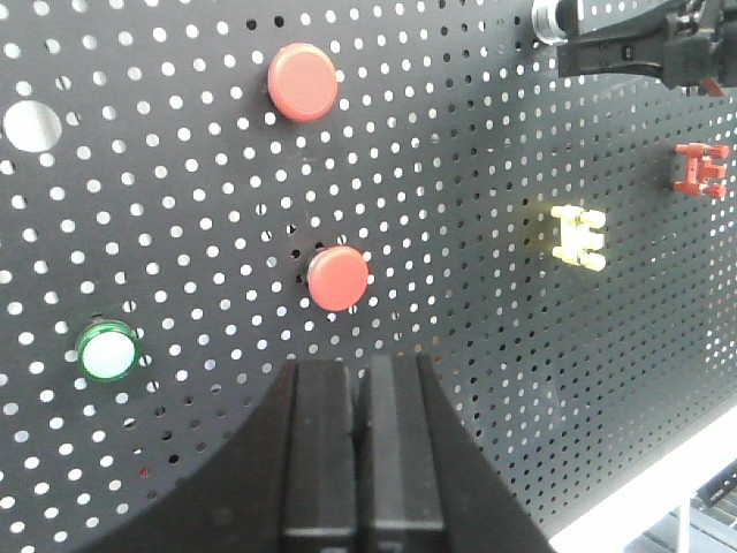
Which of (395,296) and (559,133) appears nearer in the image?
(395,296)

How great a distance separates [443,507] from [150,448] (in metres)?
0.282

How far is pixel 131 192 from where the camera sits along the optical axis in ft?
0.925

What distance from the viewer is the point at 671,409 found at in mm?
595

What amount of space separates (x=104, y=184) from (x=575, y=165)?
1.109 ft

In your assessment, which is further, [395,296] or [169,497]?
[395,296]

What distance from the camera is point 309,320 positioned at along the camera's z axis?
347 mm

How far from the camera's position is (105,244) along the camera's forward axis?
0.281 metres

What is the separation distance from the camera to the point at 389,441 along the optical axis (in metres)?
0.084

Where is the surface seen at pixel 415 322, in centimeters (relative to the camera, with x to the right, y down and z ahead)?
(4.1, 4.8, 38.9)

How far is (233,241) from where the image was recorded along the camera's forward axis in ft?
1.027

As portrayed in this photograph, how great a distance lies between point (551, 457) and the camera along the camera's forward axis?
504 millimetres

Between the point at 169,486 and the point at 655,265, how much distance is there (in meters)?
0.449

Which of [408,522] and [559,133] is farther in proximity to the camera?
[559,133]

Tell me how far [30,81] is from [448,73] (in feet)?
0.767

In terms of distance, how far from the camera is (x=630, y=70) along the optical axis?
0.332 m

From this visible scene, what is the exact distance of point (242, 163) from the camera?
30.7cm

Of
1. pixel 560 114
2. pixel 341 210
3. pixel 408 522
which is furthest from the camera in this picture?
pixel 560 114

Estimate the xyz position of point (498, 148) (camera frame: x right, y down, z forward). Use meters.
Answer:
(0.100, -0.073, 0.397)

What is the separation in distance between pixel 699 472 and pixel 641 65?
0.482m

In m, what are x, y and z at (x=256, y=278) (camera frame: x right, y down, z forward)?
(-0.057, 0.015, 0.324)

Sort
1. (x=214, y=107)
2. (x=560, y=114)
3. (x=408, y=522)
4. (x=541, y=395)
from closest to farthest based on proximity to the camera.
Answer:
(x=408, y=522) → (x=214, y=107) → (x=560, y=114) → (x=541, y=395)

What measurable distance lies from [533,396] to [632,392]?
0.142 metres
